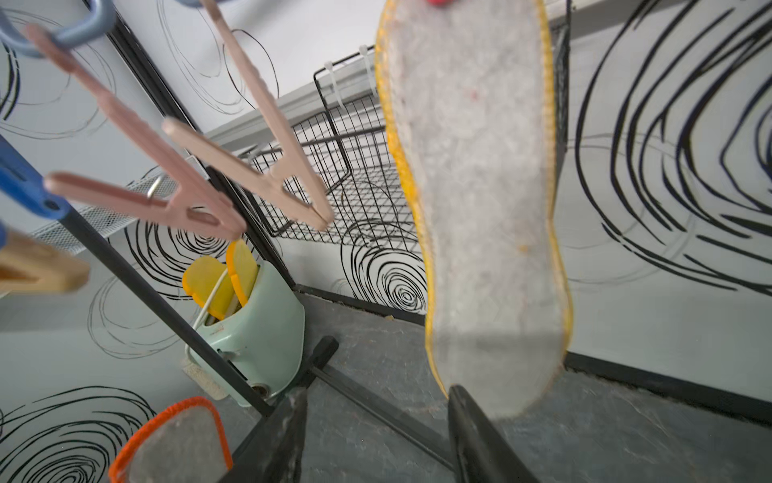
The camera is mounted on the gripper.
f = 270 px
Q1. What left-right and up-down translation of the end effector aligns it with the orange-edged grey felt insole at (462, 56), leaving depth alone? (Unit: mm) Answer in a sentence.
A1. The offset is 28 mm to the right and 99 mm up.

Q2. How far past the fingertips, in the pointing direction, is the orange-edged grey felt insole? (Unit: mm) Answer in a sentence.
A2. I'd say 47 mm.

